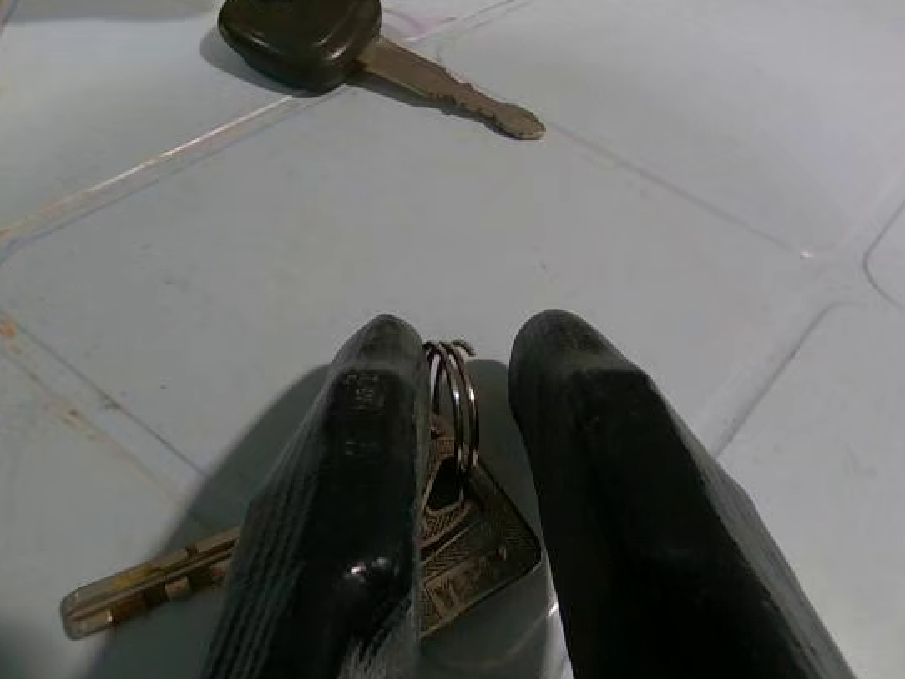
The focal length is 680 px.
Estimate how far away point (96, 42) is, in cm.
16.3
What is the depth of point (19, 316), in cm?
11.2
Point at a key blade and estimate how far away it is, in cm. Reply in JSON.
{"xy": [386, 59], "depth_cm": 16.4}
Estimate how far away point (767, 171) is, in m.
0.156
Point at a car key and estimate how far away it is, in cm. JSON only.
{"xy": [301, 17], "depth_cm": 15.9}
